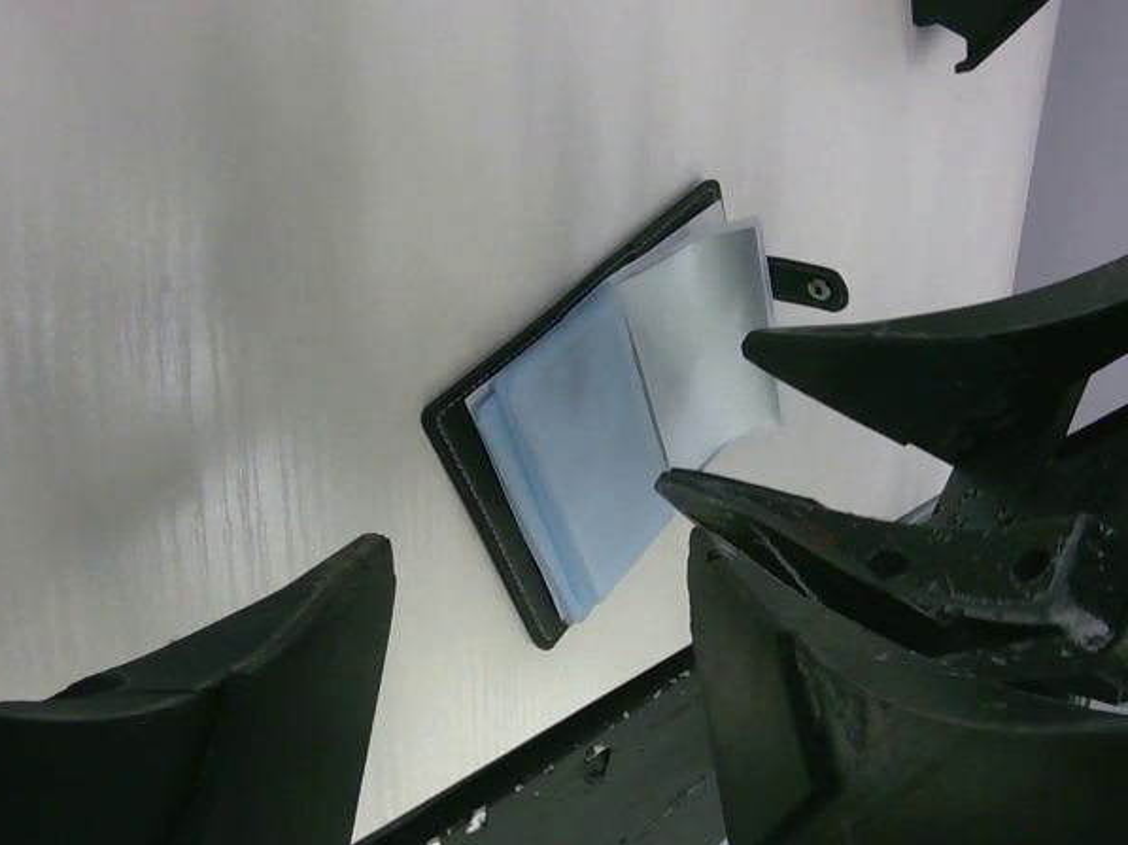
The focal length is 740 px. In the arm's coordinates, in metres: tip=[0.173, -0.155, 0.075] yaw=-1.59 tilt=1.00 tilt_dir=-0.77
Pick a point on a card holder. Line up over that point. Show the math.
Card holder: at (798, 282)
Going straight down, the gripper lands at: (361, 495)
Gap right in the image: about 0.169 m
Gap up in the image: about 0.055 m
Image right, in the arm's axes = (cos(yaw), sin(yaw)) = (cos(-1.59), sin(-1.59)) = (-0.019, -1.000)
Image up, in the arm's axes = (-sin(yaw), cos(yaw)) = (1.000, -0.019)
Move = gap right * image right + gap up * image up = 0.169 * (-0.019, -1.000) + 0.055 * (1.000, -0.019) = (0.052, -0.170) m
New position = tip + move = (0.173, -0.155) + (0.052, -0.170) = (0.225, -0.325) m
Length of the move = sqrt(0.052^2 + (-0.170)^2) = 0.178 m
Lined up to begin with (within 0.02 m)? 0.178 >= 0.02, so no
